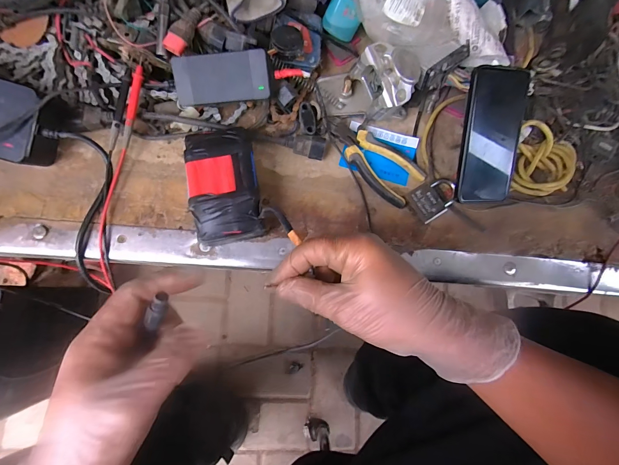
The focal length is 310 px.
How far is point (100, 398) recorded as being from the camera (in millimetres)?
165

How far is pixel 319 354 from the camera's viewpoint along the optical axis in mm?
681

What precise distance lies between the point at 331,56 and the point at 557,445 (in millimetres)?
480

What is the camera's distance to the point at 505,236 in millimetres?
421

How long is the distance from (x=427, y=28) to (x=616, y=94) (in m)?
0.299

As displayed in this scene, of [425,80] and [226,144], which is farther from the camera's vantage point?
[425,80]

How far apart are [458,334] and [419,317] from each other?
27 millimetres

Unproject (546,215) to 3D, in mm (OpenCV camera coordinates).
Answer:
(325, -24, 428)

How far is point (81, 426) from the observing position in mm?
162

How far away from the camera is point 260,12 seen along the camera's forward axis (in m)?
0.396

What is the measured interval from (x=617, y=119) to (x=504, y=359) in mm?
476

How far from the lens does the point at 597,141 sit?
43.6 centimetres

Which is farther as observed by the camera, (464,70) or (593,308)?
(593,308)

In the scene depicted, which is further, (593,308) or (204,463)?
(593,308)

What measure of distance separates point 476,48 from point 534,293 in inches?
14.15

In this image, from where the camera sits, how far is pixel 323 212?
41.3 cm

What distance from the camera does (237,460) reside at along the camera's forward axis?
0.621m

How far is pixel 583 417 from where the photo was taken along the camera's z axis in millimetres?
192

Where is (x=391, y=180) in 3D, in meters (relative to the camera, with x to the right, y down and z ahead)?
(0.114, -0.072, 0.433)

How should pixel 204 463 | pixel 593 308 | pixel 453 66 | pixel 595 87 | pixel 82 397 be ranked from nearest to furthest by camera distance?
pixel 82 397
pixel 453 66
pixel 595 87
pixel 204 463
pixel 593 308

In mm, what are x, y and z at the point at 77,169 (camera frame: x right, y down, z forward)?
(-291, -78, 390)

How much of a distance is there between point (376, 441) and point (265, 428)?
1.097ft

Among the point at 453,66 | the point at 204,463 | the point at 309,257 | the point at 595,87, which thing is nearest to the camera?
the point at 309,257
